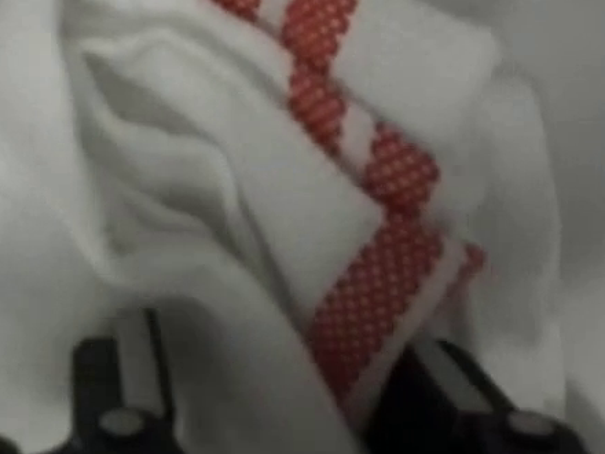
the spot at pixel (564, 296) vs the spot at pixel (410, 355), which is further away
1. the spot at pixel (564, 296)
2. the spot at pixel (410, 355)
1.
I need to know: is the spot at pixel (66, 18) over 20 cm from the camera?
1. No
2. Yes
1.
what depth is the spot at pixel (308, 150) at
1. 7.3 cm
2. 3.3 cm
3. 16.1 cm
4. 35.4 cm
3.
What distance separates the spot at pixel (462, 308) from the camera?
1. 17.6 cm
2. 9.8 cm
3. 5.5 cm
1.
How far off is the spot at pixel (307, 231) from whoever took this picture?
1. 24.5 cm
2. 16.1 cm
2.
